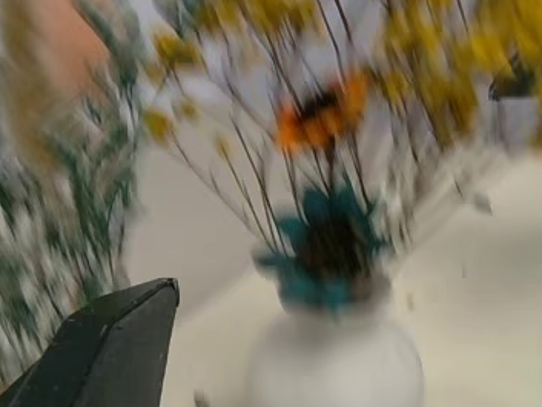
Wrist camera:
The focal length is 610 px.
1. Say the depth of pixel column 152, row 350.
88 mm
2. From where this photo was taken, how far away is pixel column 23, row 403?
64 mm
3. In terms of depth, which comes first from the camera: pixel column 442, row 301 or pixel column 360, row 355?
Pixel column 360, row 355
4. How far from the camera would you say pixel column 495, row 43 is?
169 mm
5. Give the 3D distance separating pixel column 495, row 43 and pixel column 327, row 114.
53 mm
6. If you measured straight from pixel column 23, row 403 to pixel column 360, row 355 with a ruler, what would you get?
174 mm
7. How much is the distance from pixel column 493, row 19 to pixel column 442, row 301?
316 mm
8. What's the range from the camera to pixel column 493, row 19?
168 mm
